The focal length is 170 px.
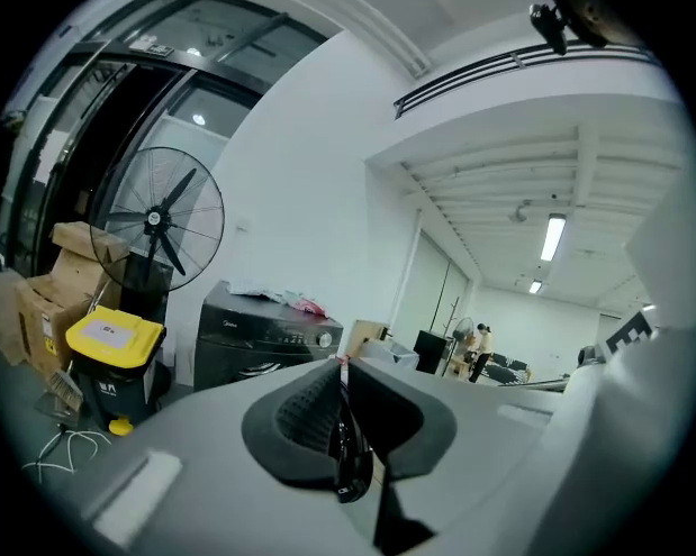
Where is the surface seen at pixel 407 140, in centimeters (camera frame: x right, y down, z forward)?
(52.2, -119.5, 119.8)

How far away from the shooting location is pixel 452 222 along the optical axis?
2.68m

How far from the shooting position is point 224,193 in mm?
959

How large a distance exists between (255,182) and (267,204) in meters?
0.19

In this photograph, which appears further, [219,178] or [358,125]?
[358,125]

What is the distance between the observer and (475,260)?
3.67 m

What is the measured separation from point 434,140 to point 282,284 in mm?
1736

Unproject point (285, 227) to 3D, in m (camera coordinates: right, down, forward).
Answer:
(-0.494, -0.398, 1.258)

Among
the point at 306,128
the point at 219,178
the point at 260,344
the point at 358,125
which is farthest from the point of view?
the point at 358,125

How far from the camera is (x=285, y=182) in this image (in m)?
1.19

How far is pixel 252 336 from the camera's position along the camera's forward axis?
53.6cm

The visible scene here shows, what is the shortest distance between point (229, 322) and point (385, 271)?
1730mm

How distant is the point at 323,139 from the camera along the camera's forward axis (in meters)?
1.29

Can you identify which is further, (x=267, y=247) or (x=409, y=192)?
(x=409, y=192)

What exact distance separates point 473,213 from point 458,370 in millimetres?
3258

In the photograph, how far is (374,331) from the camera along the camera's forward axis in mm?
1996

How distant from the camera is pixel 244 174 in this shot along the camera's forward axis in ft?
3.31

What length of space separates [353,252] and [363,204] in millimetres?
512

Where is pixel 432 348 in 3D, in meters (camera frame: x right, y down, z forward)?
(1.049, 0.884, 1.911)

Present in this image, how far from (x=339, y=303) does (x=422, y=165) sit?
1.89 m

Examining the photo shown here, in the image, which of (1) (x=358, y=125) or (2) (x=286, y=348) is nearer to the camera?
(2) (x=286, y=348)

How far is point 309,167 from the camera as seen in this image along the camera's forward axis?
1281 millimetres

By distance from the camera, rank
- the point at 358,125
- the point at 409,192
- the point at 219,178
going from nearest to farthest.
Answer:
1. the point at 219,178
2. the point at 358,125
3. the point at 409,192
